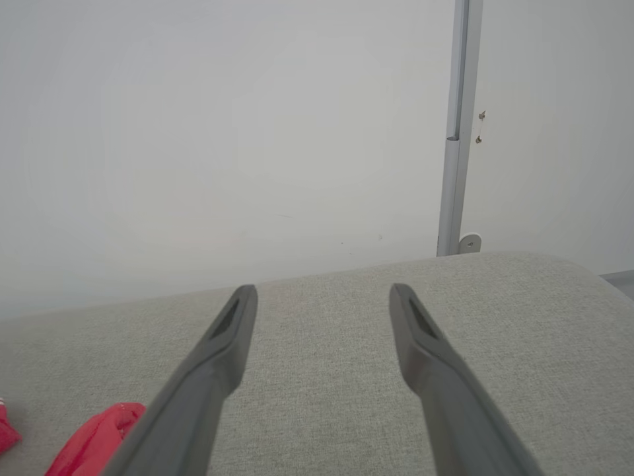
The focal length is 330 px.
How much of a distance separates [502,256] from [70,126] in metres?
0.577

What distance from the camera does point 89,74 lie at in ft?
1.302

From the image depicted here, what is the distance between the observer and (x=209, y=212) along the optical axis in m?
0.494

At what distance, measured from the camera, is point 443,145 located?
49.2 centimetres

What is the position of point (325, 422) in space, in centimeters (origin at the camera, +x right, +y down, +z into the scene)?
(0.6, 13.4, 23.6)

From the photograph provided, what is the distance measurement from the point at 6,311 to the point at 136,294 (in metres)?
0.218

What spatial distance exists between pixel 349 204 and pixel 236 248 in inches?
7.63

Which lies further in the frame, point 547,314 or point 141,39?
point 141,39

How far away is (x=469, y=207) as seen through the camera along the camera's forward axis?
59.5 centimetres

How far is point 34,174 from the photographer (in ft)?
1.436

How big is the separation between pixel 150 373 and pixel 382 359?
209 millimetres

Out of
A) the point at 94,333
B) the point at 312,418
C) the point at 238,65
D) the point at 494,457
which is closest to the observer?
the point at 494,457

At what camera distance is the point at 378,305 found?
336mm

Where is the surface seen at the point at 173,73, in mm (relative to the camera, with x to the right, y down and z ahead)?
(-183, -210, 410)

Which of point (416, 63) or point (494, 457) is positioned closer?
point (494, 457)

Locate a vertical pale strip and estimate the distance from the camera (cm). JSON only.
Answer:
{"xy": [455, 131], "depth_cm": 53.1}

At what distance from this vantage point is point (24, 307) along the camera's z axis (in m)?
0.521

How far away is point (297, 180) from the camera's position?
0.491 metres
